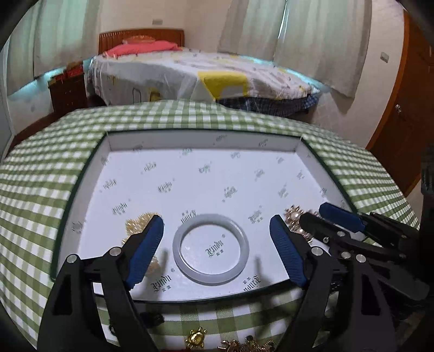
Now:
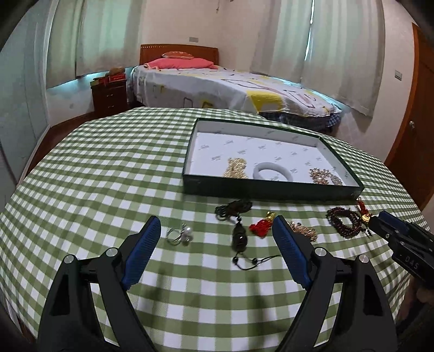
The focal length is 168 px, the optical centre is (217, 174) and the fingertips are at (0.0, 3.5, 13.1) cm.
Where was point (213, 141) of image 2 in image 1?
[126, 168]
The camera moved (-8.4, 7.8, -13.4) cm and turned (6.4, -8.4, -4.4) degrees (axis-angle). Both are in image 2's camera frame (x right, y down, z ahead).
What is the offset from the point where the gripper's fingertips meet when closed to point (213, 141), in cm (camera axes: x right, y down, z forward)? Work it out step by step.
Match in image 1: (126, 168)
Lens distortion: too large to triangulate
Estimated depth ≈ 35.0 cm
Right of the camera ≈ -0.8 cm
Down from the camera ≈ -7.1 cm
From the fingertips = (right, down, depth) − fingertips = (-0.8, -7.1, 35.0) − (0.0, 3.5, 13.1) = (-0.8, -10.6, 21.9) cm
Between the fingers? no
